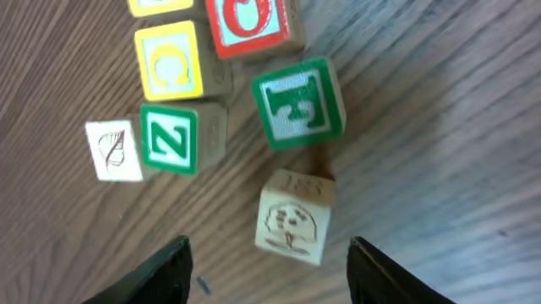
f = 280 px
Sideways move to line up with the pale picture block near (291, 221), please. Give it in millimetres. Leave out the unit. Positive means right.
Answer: 10
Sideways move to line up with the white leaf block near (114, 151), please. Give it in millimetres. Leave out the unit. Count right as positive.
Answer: -77
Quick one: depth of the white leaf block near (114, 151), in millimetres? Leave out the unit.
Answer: 136
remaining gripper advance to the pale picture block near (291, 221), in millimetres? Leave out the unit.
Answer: 22
